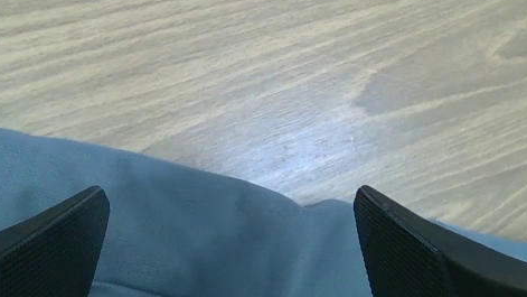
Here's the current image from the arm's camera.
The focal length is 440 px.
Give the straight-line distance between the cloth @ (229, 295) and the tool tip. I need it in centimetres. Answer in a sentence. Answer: The cloth @ (229, 295) lies roughly 6.6 centimetres from the fingertips.
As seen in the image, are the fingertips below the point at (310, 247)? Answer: No.
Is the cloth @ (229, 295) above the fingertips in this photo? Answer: No.
